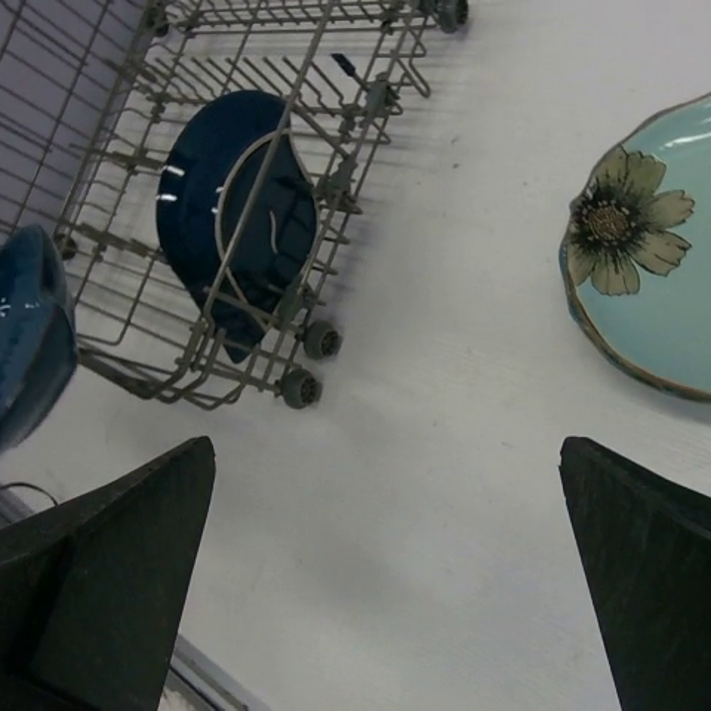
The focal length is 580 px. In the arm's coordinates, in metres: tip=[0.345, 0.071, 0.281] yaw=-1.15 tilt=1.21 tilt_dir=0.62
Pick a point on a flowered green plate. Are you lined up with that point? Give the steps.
Flowered green plate: pixel (708, 252)
Spot straight below the gripper: (588, 512)
Gap right in the image: about 0.097 m
Gap up in the image: about 0.146 m
Image right, in the arm's axes = (cos(yaw), sin(yaw)) = (cos(-1.15), sin(-1.15)) = (0.408, -0.913)
Image up, in the arm's axes = (-sin(yaw), cos(yaw)) = (0.913, 0.408)
Move = gap right * image right + gap up * image up = 0.097 * (0.408, -0.913) + 0.146 * (0.913, 0.408) = (0.173, -0.029) m
Goal = tip + move = (0.345, 0.071) + (0.173, -0.029) = (0.518, 0.042) m
Length of the move = sqrt(0.173^2 + (-0.029)^2) = 0.175 m
Lined up (within 0.02 m)? 0.175 >= 0.02, so no
